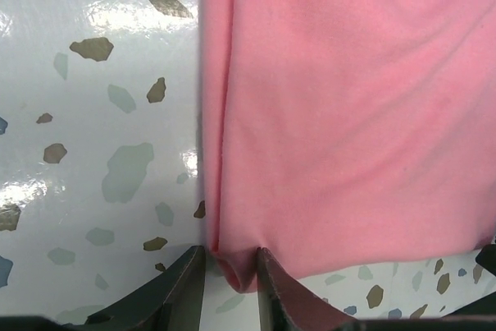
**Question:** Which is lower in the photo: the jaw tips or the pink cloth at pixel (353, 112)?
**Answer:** the jaw tips

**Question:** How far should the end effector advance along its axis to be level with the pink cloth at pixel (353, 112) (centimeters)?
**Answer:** roughly 5.2 cm

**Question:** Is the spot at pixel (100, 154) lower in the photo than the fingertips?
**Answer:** no

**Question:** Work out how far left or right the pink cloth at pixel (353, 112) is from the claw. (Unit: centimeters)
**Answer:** right 6.0 cm

